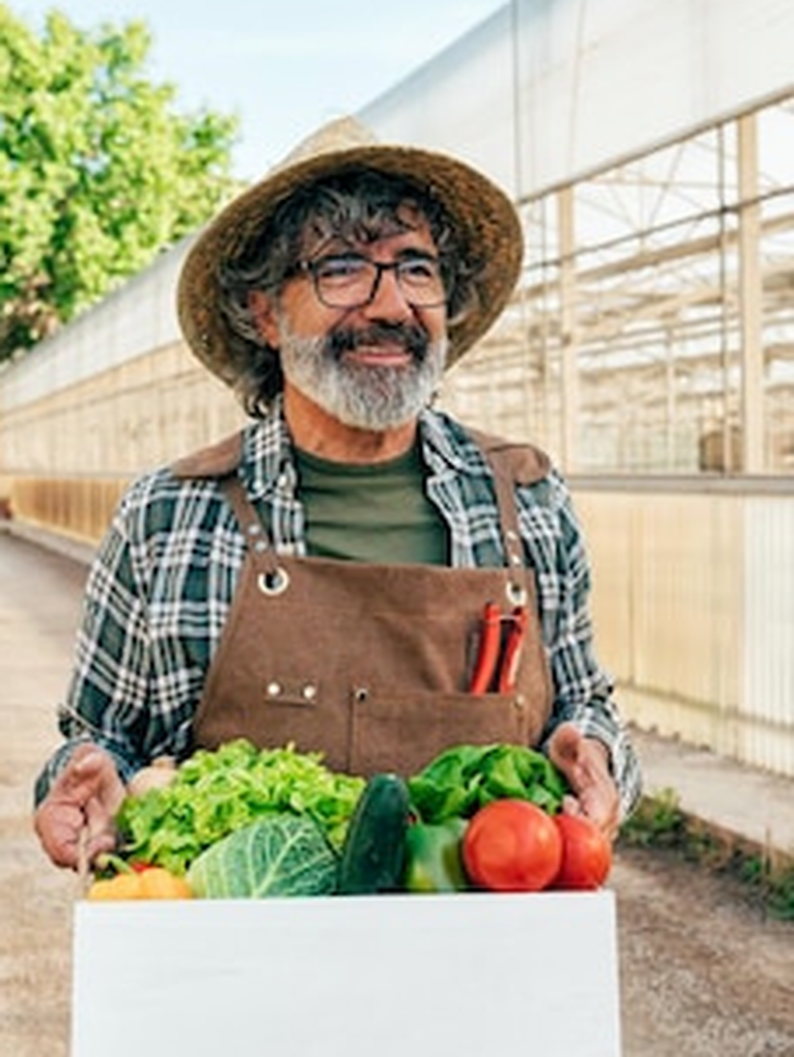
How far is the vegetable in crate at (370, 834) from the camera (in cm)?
206.6
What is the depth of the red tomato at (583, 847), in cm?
208.0
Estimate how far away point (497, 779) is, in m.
2.180
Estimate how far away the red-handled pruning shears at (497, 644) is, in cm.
250.6
